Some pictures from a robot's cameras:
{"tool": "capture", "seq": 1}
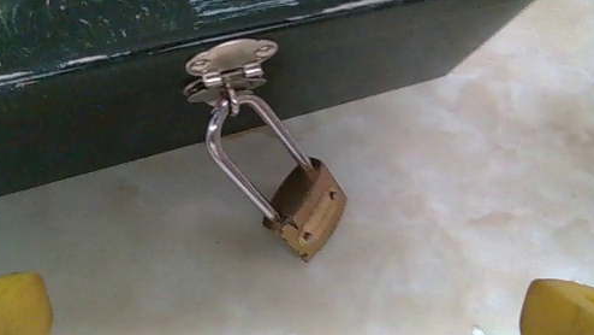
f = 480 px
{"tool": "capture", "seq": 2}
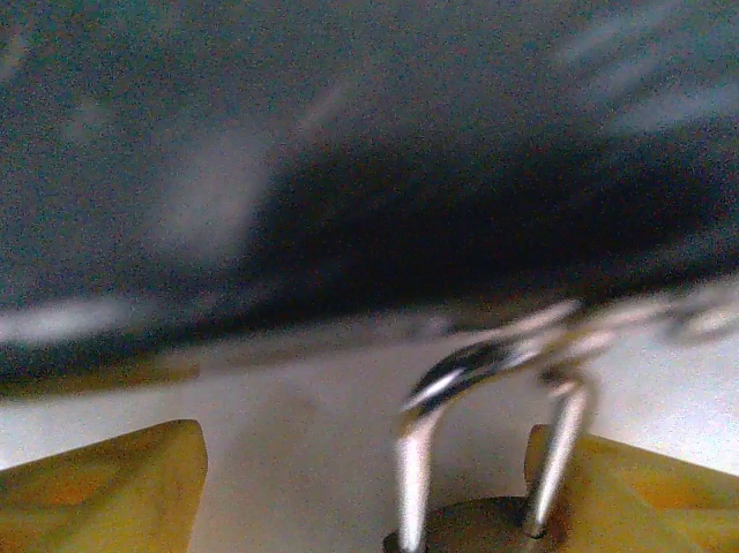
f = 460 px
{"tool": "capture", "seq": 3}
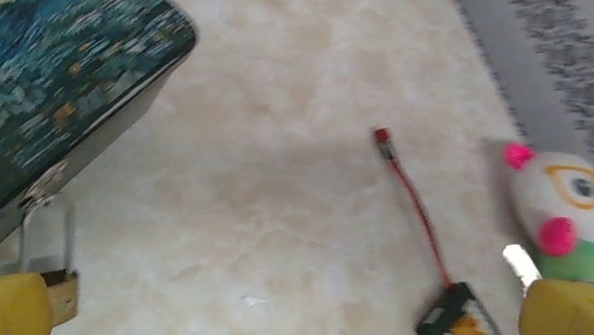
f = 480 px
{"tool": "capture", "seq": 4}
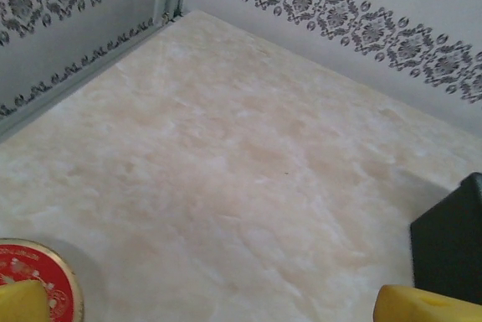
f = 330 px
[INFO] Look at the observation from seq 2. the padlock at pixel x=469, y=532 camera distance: 3 inches.
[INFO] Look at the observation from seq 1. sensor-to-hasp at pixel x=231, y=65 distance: 5 inches.
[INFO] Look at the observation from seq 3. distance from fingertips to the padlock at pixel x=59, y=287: 7 inches.
